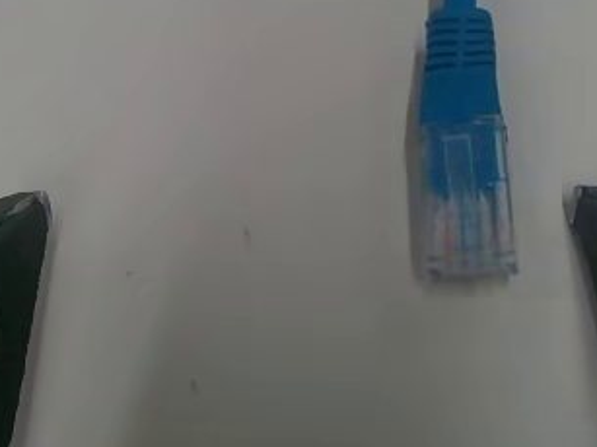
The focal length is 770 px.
Operator: Report the depth value at point (150, 183).
[A] 108 mm [B] 52 mm
Robot: [A]
Operator: What's the depth to point (290, 278)?
[A] 147 mm [B] 101 mm
Robot: [B]
Operator: What's the depth of point (290, 360) in this frame?
[A] 62 mm [B] 97 mm [C] 150 mm
Robot: [B]
Operator: Need depth of point (529, 348) from the camera.
[A] 97 mm [B] 165 mm
Robot: [A]
Operator: What's the z-distance of point (314, 354) from the camera?
[A] 9 mm [B] 97 mm [C] 21 mm [D] 45 mm
Robot: [B]
